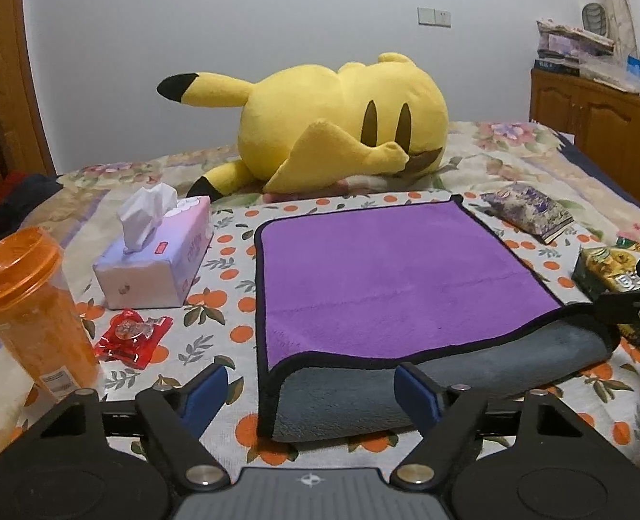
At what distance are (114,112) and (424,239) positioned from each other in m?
1.62

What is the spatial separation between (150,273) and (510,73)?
1.93 m

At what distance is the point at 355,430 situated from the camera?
0.649ft

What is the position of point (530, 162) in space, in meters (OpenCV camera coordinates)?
(0.508, -0.244, 0.734)

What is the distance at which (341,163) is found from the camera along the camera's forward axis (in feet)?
1.72

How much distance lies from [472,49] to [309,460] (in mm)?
1855

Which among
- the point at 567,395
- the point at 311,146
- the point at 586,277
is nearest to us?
the point at 567,395

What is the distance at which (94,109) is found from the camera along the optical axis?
135.7cm

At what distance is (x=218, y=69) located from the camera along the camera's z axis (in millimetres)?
1379

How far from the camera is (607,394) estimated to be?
0.20m

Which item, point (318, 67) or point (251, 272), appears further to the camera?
point (318, 67)

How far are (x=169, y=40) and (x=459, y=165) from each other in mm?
1356

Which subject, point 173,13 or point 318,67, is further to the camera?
point 173,13

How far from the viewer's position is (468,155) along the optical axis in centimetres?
75.1

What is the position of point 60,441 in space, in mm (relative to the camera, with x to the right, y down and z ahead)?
(-58, 39, 56)

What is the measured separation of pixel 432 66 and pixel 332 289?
5.157 ft

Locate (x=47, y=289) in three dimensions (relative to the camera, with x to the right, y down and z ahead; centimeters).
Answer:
(-17.2, 1.5, 17.8)

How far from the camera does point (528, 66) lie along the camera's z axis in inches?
57.40

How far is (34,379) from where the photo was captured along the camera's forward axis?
0.620 ft

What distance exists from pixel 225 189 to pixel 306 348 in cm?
42.8

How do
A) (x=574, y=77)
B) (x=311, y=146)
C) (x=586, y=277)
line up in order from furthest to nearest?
(x=574, y=77) > (x=311, y=146) > (x=586, y=277)

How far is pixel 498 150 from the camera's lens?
800mm

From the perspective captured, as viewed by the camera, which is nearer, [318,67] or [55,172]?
[318,67]
